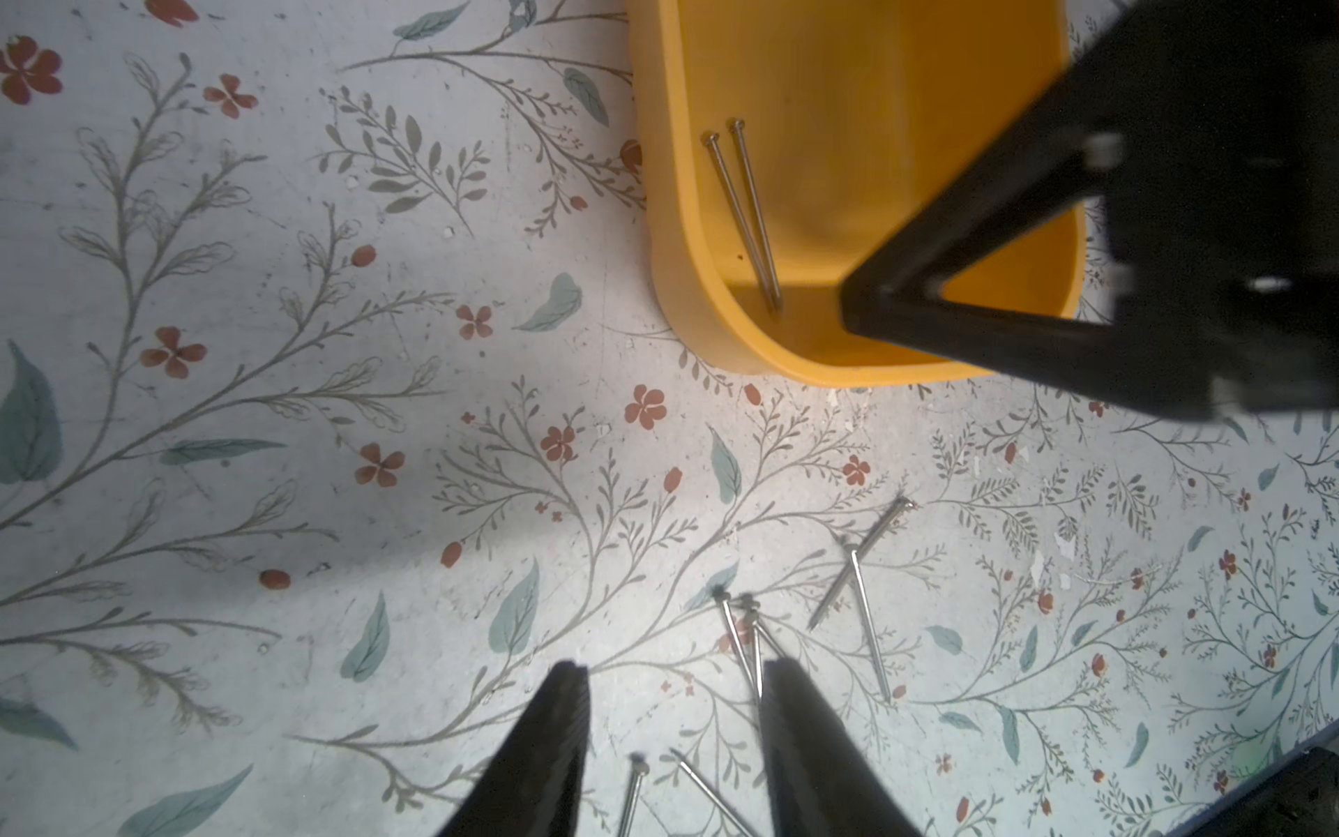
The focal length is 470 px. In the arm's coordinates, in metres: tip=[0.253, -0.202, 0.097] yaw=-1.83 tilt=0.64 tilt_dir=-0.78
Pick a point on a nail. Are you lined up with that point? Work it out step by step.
Nail: at (736, 123)
Where the gripper would land, going straight down: (590, 580)
Offset right in the picture: about 0.058 m
Offset up in the picture: about 0.173 m
Picture right, in the arm's axes = (cos(yaw), sin(yaw)) = (cos(-1.83), sin(-1.83)) = (-0.256, -0.967)
Picture up, in the arm's axes = (-sin(yaw), cos(yaw)) = (0.967, -0.256)
Move = offset right * picture right + offset up * picture up = 0.058 * (-0.256, -0.967) + 0.173 * (0.967, -0.256) = (0.152, -0.100) m
Target = tip + move = (0.253, -0.202) + (0.152, -0.100) = (0.405, -0.302) m
Length of the move = sqrt(0.152^2 + (-0.100)^2) = 0.182 m
Lined up (within 0.02 m)? 0.182 >= 0.02, so no
